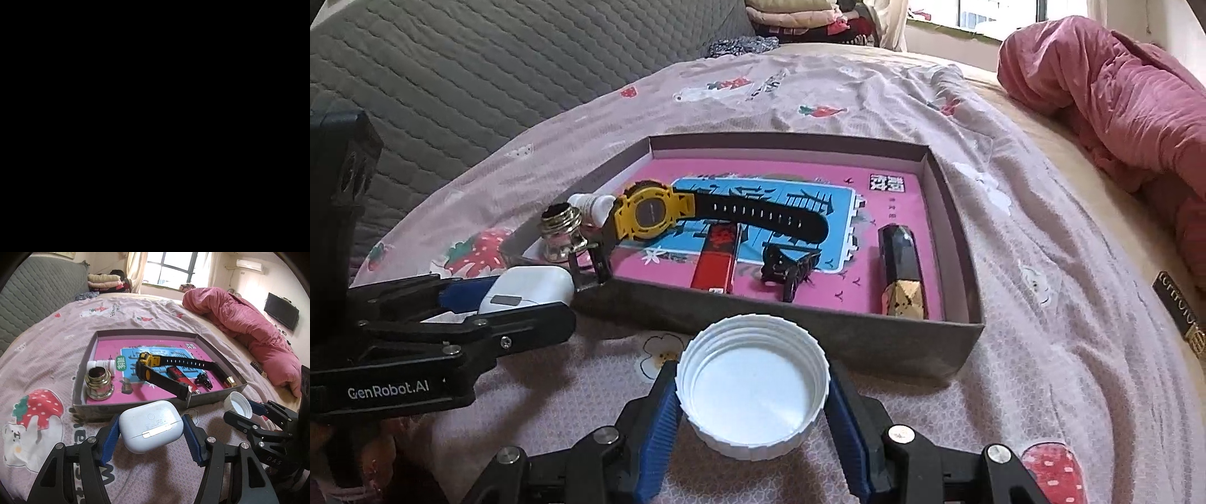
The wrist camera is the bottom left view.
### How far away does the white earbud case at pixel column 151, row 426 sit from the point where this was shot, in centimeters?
Approx. 9.9 centimeters.

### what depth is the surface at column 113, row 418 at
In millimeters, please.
Approx. 104 millimeters.

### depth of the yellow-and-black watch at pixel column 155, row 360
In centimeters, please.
Approx. 20.7 centimeters.

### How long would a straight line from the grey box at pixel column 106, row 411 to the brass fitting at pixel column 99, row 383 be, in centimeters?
Approx. 4.1 centimeters.

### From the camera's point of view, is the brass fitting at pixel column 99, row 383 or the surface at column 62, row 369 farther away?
The surface at column 62, row 369.

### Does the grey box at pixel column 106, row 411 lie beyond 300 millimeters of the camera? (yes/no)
No.

